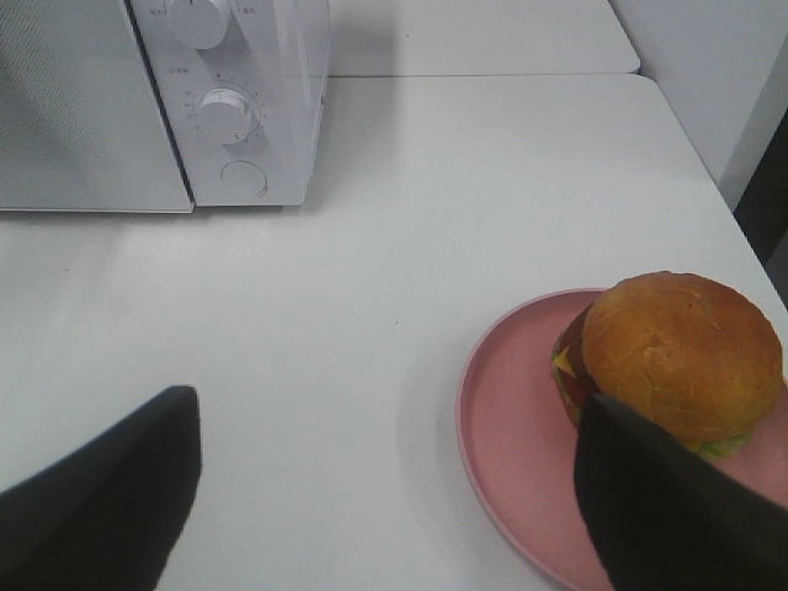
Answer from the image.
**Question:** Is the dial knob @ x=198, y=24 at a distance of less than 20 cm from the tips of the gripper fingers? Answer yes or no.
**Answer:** no

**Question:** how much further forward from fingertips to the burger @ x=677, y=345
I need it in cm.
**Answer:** 16.1

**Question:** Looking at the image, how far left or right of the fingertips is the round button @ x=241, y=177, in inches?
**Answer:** 4.6 left

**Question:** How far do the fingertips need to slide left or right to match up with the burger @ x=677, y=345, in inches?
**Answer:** 5.5 right

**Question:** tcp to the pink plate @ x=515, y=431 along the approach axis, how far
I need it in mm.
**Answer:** 216

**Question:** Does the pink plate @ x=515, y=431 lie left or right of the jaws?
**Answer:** right

